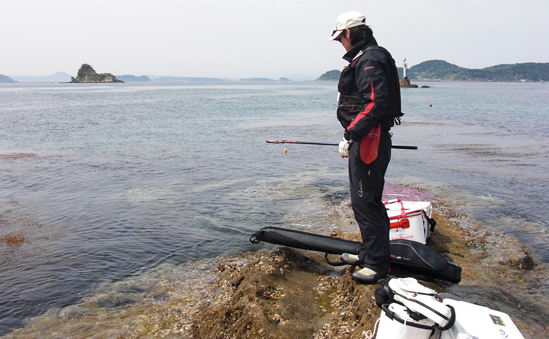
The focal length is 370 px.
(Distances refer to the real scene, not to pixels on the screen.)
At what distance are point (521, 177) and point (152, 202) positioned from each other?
934 cm

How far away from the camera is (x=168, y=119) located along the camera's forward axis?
2647 cm

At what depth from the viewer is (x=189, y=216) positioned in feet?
24.0

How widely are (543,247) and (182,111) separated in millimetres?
30241

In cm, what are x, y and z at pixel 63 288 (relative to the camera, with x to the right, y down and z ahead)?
(-269, 152, 475)

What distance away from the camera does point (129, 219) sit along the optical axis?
7219 mm

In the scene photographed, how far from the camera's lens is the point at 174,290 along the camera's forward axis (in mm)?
4559

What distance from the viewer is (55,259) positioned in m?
5.58

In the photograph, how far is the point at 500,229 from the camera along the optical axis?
6320 millimetres

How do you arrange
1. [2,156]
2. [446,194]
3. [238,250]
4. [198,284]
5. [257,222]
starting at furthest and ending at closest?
[2,156], [446,194], [257,222], [238,250], [198,284]

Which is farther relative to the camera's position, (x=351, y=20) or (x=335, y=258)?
(x=335, y=258)

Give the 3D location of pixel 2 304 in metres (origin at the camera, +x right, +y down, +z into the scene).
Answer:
(-3.23, 1.60, 4.41)

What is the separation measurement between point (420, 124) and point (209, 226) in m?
19.4

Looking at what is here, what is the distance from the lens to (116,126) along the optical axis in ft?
71.9

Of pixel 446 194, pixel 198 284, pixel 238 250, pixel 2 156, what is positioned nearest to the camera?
pixel 198 284

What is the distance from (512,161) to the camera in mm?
11805

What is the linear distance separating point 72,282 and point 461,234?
19.0 ft

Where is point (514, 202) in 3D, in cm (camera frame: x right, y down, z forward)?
(506, 69, 782)

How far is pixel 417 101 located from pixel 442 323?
49822 millimetres

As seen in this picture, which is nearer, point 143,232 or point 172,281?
point 172,281

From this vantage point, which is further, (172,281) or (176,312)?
(172,281)

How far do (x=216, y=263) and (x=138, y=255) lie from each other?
1285mm

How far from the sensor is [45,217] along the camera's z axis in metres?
7.30
